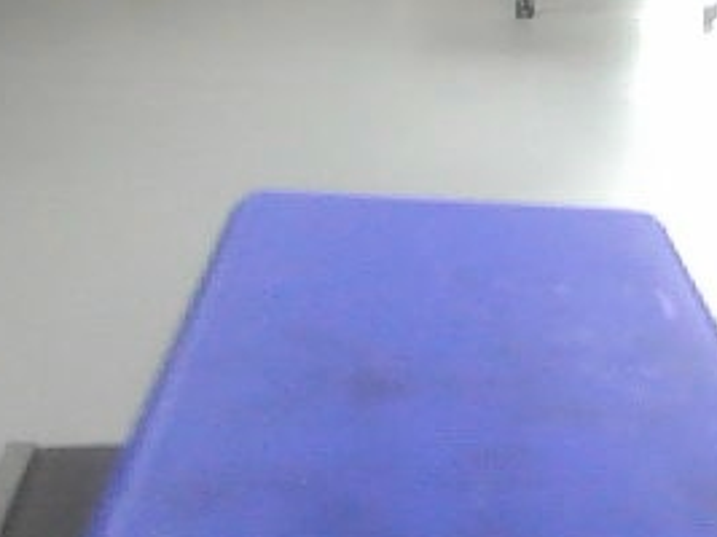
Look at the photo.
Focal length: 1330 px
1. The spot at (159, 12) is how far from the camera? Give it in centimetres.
318.9 cm
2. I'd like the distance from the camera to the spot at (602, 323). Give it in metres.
0.099 m
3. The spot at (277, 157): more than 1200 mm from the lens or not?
yes
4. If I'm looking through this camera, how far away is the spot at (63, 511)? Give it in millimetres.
101 mm
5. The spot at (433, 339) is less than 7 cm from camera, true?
no
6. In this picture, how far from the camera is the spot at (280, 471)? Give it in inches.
3.2 in
